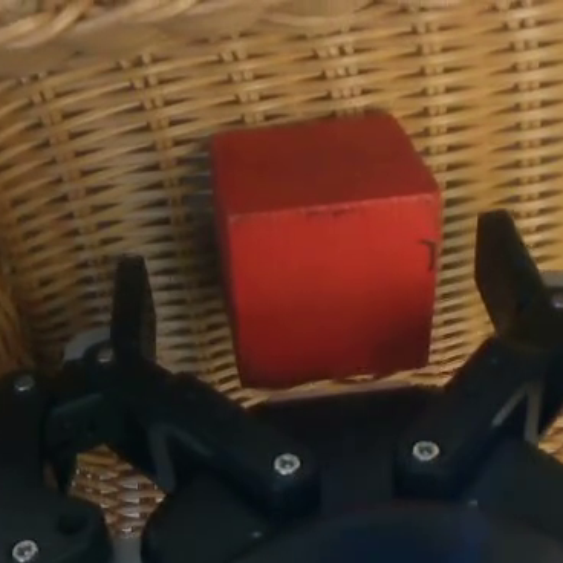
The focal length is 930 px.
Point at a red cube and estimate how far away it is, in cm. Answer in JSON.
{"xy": [326, 202], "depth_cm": 20.6}
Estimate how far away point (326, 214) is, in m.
0.205
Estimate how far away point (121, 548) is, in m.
0.153
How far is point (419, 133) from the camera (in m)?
0.255
